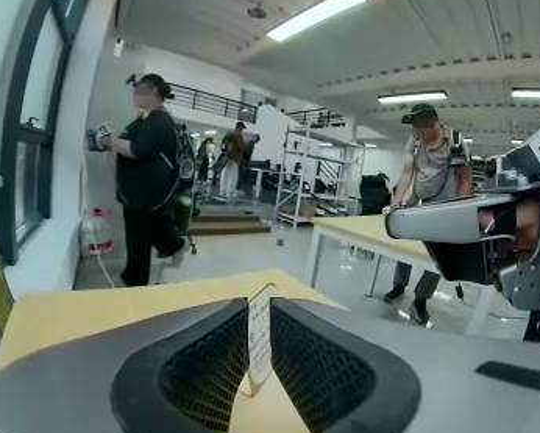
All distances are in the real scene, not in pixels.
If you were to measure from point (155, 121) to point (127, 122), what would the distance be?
77.0 centimetres

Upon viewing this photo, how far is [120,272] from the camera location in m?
1.71

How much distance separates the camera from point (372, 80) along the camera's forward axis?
11.321ft

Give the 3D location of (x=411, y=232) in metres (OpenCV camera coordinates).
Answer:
(0.118, 0.015, 0.183)

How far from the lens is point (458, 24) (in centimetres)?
164.1

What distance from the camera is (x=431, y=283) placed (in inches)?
69.96

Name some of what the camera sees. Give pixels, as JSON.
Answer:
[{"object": "stand", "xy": [259, 335]}]

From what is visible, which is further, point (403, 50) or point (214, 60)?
point (214, 60)

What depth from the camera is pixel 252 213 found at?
13.302 ft

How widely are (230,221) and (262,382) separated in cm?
326.0

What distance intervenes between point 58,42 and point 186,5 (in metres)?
1.65

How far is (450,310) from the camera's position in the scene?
1.98m

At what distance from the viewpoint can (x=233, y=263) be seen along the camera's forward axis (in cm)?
243.4

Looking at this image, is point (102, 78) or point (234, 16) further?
point (234, 16)

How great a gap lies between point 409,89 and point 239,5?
3.23 m

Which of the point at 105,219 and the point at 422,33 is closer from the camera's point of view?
the point at 105,219

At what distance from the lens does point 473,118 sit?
3.98m

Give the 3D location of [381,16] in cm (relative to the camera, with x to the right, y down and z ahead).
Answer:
(125.1, -213.0, 189.6)
